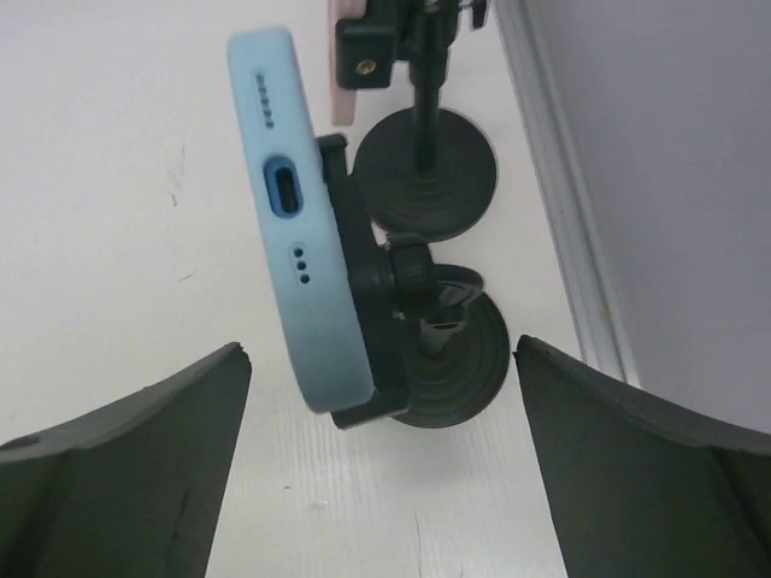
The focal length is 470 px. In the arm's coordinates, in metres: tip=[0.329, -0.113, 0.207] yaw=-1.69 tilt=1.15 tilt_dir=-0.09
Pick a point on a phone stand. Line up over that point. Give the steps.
Phone stand: pixel (422, 298)
Going straight down, the gripper lands at: (400, 391)
Gap right in the image ≈ 0.013 m
Gap up in the image ≈ 0.024 m
Image right, in the arm's axes = (cos(yaw), sin(yaw)) = (cos(-1.69), sin(-1.69)) = (-0.119, -0.993)
Image up, in the arm's axes = (-sin(yaw), cos(yaw)) = (0.993, -0.119)
Move = gap right * image right + gap up * image up = 0.013 * (-0.119, -0.993) + 0.024 * (0.993, -0.119) = (0.022, -0.016) m
Goal = tip + move = (0.329, -0.113) + (0.022, -0.016) = (0.351, -0.129) m
Length of the move = sqrt(0.022^2 + (-0.016)^2) = 0.027 m
Lined up already (within 0.02 m)? 0.027 >= 0.02, so no
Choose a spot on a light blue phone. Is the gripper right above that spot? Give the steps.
Light blue phone: pixel (298, 228)
Going straight down, the gripper lands at: (400, 391)
Gap right in the image ≈ -0.019 m
Gap up in the image ≈ 0.027 m
Image right, in the arm's axes = (cos(yaw), sin(yaw)) = (cos(-1.69), sin(-1.69)) = (-0.119, -0.993)
Image up, in the arm's axes = (-sin(yaw), cos(yaw)) = (0.993, -0.119)
Move = gap right * image right + gap up * image up = -0.019 * (-0.119, -0.993) + 0.027 * (0.993, -0.119) = (0.029, 0.016) m
Goal = tip + move = (0.329, -0.113) + (0.029, 0.016) = (0.358, -0.097) m
Length of the move = sqrt(0.029^2 + 0.016^2) = 0.033 m
Lined up (within 0.02 m)? 0.033 >= 0.02, so no
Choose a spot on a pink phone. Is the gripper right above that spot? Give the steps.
Pink phone: pixel (341, 101)
Going straight down, the gripper lands at: (400, 391)
Gap right in the image ≈ -0.024 m
Gap up in the image ≈ 0.131 m
Image right, in the arm's axes = (cos(yaw), sin(yaw)) = (cos(-1.69), sin(-1.69)) = (-0.119, -0.993)
Image up, in the arm's axes = (-sin(yaw), cos(yaw)) = (0.993, -0.119)
Move = gap right * image right + gap up * image up = -0.024 * (-0.119, -0.993) + 0.131 * (0.993, -0.119) = (0.133, 0.008) m
Goal = tip + move = (0.329, -0.113) + (0.133, 0.008) = (0.462, -0.105) m
Length of the move = sqrt(0.133^2 + 0.008^2) = 0.133 m
Lined up (within 0.02 m)? 0.133 >= 0.02, so no
